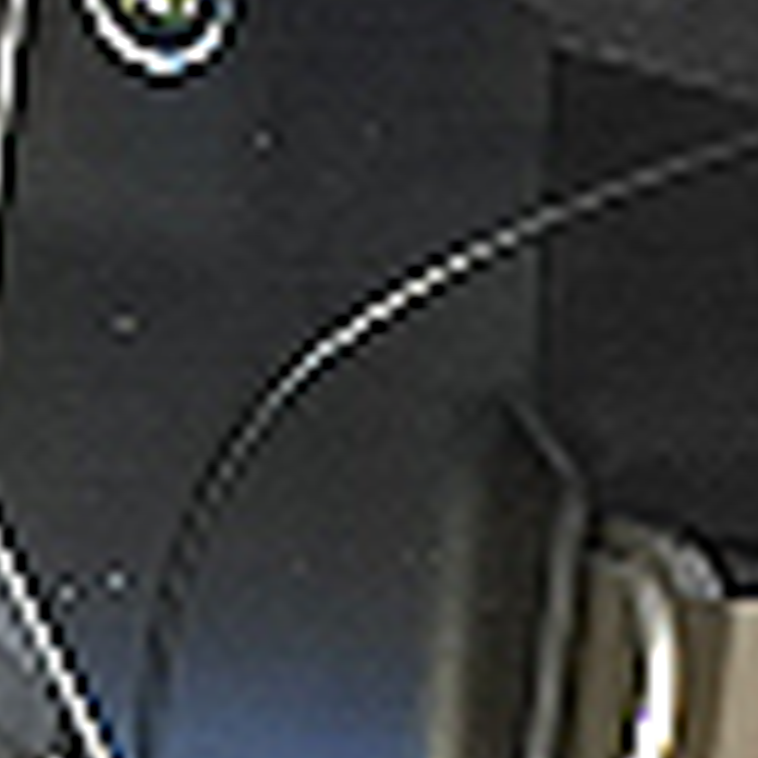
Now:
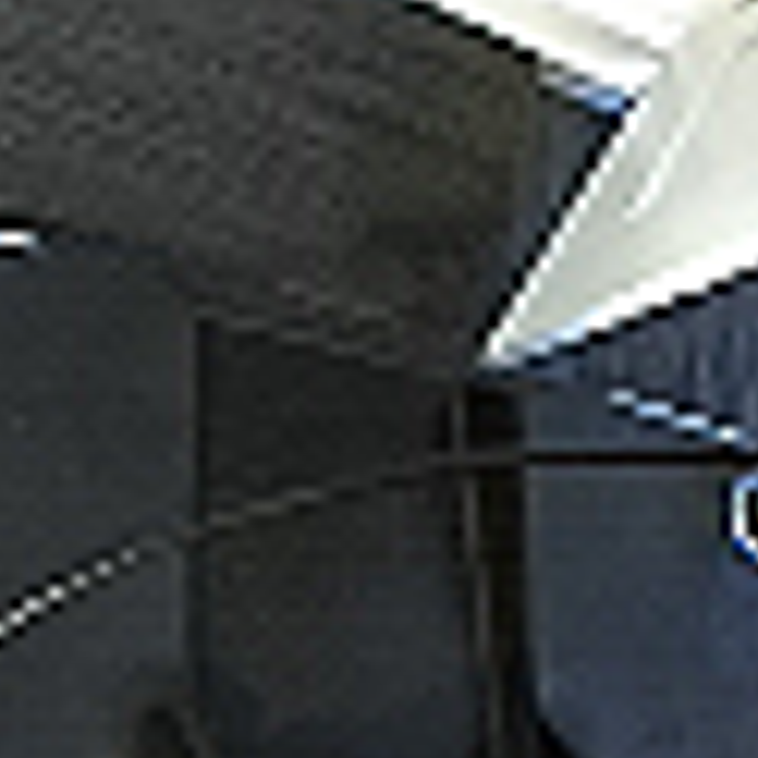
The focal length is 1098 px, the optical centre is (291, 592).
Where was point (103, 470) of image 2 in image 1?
[457, 182]
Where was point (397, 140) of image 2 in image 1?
out of view
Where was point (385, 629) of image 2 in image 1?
[736, 376]
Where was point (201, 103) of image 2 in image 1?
out of view
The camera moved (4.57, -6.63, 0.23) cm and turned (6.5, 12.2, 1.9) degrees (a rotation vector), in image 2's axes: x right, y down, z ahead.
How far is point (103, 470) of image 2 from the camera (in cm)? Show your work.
Same point in image 1: (457, 182)
Lens distortion: small
Without the rotation = (457, 182) rotated by (-6.5, -12.2, -1.9) degrees = (209, 320)
Parallax in y = 320 - 470 = -150 px
Pixels from centre = 320 - 592 = -272 px
Depth = (focal length × move down - pixels from centre × move ahead) / parallax = (1098 × (-6.63) - (-272) × 0.23) / (-150) = (-7279.74 - (-62.56)) / (-150) = -7217.18 / (-150) = 48.1 cm
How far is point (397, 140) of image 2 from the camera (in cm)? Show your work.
Same point in image 1: out of view, so can't triangulate
Depth by eye ≈ 92.1 cm
